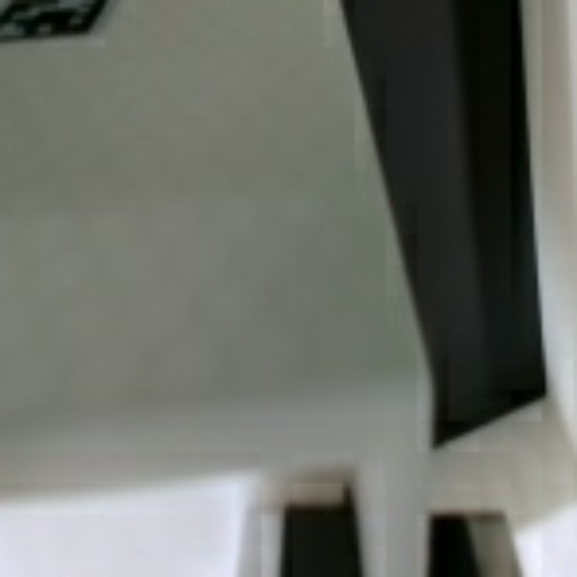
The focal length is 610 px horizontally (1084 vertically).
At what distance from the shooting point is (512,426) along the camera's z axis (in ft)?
0.65

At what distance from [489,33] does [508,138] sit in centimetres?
2.0

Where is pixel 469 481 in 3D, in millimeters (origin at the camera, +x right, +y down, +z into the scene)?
(57, 34, 191)

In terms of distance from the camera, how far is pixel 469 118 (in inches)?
6.94

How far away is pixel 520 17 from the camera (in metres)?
0.17

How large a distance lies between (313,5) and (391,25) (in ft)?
0.17

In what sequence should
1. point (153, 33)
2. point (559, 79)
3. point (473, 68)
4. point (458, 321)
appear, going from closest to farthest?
1. point (153, 33)
2. point (559, 79)
3. point (473, 68)
4. point (458, 321)

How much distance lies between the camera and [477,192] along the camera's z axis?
18.2 centimetres

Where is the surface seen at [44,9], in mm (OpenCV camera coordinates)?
(-48, -31, 124)

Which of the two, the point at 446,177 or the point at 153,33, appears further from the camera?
the point at 446,177

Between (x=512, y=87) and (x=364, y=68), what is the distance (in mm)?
44

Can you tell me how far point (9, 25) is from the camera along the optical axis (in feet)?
0.40

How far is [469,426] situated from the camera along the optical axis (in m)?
0.20

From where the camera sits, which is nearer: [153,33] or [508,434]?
[153,33]

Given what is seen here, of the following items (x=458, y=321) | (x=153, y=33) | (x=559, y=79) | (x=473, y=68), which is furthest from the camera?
(x=458, y=321)

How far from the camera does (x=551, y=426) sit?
192mm

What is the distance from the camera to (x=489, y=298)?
0.629 feet

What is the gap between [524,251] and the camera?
7.40 inches

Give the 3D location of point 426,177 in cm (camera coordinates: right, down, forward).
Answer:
(4.1, -1.9, 18.1)

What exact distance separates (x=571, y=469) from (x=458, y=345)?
39mm

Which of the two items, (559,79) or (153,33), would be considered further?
(559,79)
